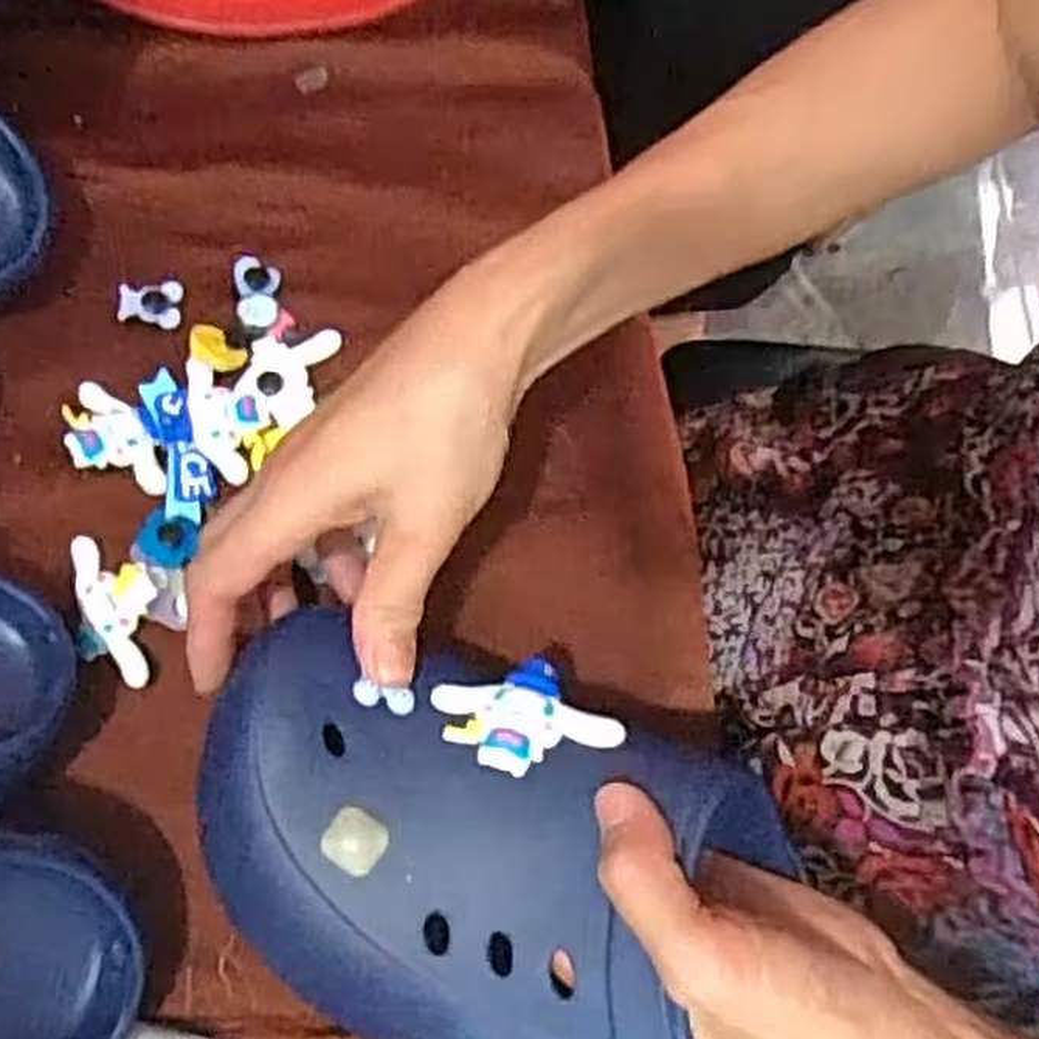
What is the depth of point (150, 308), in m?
0.451
